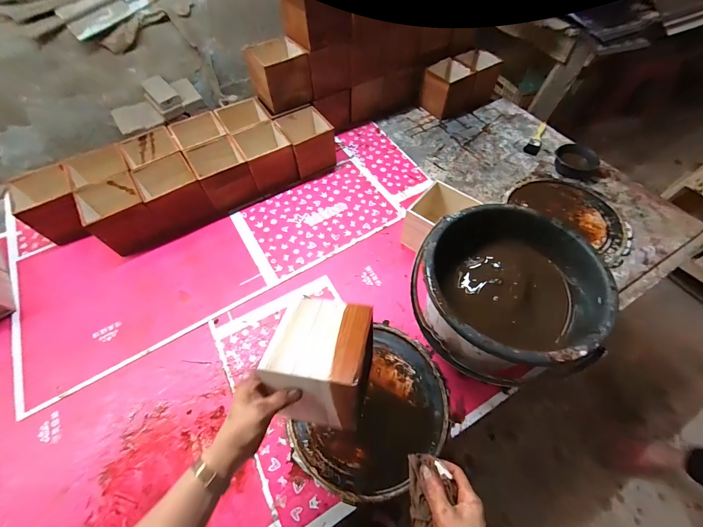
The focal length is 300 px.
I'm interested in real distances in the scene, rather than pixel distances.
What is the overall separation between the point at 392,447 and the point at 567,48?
148.4 cm

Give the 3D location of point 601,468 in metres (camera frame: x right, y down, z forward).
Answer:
(0.864, 0.710, 1.032)

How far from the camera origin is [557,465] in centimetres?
104.4

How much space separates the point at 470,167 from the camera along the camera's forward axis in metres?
0.896

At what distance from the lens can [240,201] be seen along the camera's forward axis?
0.832m

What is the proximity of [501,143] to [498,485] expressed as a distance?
1.141 meters

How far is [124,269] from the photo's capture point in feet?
2.283

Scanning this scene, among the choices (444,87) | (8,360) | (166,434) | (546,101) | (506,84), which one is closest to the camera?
(166,434)

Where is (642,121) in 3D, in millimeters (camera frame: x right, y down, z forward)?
(1661, -808, 1699)

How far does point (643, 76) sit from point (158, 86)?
2.522 metres

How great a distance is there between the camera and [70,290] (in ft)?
2.144

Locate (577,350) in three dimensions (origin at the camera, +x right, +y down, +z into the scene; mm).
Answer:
(287, 111, 379)

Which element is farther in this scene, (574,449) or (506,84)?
(506,84)

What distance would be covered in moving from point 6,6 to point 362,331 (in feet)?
6.282

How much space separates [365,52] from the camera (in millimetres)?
843

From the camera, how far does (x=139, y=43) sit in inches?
52.66

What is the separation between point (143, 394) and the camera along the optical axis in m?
0.588

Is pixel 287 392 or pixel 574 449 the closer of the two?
pixel 287 392

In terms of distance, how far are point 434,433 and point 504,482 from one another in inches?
29.72

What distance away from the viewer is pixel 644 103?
1.675 metres

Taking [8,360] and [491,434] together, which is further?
[491,434]

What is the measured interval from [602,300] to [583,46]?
47.34 inches

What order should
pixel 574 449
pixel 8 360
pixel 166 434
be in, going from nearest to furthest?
1. pixel 166 434
2. pixel 8 360
3. pixel 574 449
